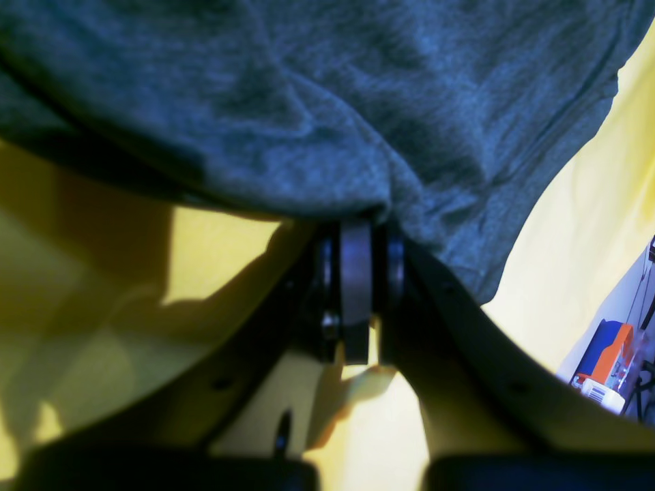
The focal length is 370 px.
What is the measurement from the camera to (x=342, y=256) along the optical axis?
0.091 meters

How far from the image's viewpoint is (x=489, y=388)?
0.054 metres

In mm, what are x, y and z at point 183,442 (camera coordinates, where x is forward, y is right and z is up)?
(49, -18, -25)

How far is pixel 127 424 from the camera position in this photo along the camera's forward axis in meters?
0.052

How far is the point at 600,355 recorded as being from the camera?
1.099 ft

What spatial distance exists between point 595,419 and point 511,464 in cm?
2.1

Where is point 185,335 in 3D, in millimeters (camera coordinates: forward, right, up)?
(98, -35, -23)

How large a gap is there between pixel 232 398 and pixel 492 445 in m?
0.040

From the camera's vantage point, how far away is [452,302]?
75mm

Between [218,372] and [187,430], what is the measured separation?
12mm

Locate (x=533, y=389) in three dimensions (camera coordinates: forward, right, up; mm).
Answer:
(54, 31, -22)

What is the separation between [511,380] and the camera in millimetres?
56

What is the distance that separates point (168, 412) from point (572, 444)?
54 millimetres

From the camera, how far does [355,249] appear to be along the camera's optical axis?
9.1 cm

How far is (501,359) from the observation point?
60mm

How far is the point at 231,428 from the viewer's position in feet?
0.168
